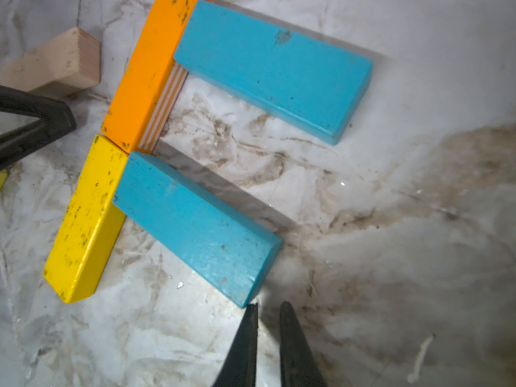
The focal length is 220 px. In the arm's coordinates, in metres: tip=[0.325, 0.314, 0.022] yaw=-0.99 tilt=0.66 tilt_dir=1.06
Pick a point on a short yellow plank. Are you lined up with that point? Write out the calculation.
Short yellow plank: pixel (92, 222)
Going straight down, the gripper lands at: (273, 312)
Error right in the picture ≈ -0.101 m
Error up in the picture ≈ 0.038 m
Picture right, in the arm's axes = (cos(yaw), sin(yaw)) = (cos(-0.99), sin(-0.99)) = (0.549, -0.836)
Picture up, in the arm's axes = (-sin(yaw), cos(yaw)) = (0.836, 0.549)
Move = error right * picture right + error up * picture up = -0.101 * (0.549, -0.836) + 0.038 * (0.836, 0.549) = (-0.024, 0.105) m
Goal = tip + move = (0.325, 0.314) + (-0.024, 0.105) = (0.301, 0.419) m
Length of the move = sqrt((-0.024)^2 + 0.105^2) = 0.108 m
Lined up (within 0.02 m)? 0.108 >= 0.02, so no
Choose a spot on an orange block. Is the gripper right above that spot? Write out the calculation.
Orange block: pixel (154, 77)
Going straight down, the gripper lands at: (273, 312)
Error right in the picture ≈ -0.059 m
Error up in the picture ≈ 0.107 m
Picture right, in the arm's axes = (cos(yaw), sin(yaw)) = (cos(-0.99), sin(-0.99)) = (0.549, -0.836)
Picture up, in the arm's axes = (-sin(yaw), cos(yaw)) = (0.836, 0.549)
Move = error right * picture right + error up * picture up = -0.059 * (0.549, -0.836) + 0.107 * (0.836, 0.549) = (0.057, 0.108) m
Goal = tip + move = (0.325, 0.314) + (0.057, 0.108) = (0.382, 0.422) m
Length of the move = sqrt(0.057^2 + 0.108^2) = 0.122 m
Lined up (within 0.02 m)? 0.122 >= 0.02, so no
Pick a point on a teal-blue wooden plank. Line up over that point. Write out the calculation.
Teal-blue wooden plank: pixel (298, 77)
Going straight down, the gripper lands at: (273, 312)
Error right in the picture ≈ 0.016 m
Error up in the picture ≈ 0.092 m
Picture right, in the arm's axes = (cos(yaw), sin(yaw)) = (cos(-0.99), sin(-0.99)) = (0.549, -0.836)
Picture up, in the arm's axes = (-sin(yaw), cos(yaw)) = (0.836, 0.549)
Move = error right * picture right + error up * picture up = 0.016 * (0.549, -0.836) + 0.092 * (0.836, 0.549) = (0.086, 0.037) m
Goal = tip + move = (0.325, 0.314) + (0.086, 0.037) = (0.411, 0.351) m
Length of the move = sqrt(0.086^2 + 0.037^2) = 0.094 m
Already lined up (within 0.02 m)? 0.094 >= 0.02, so no
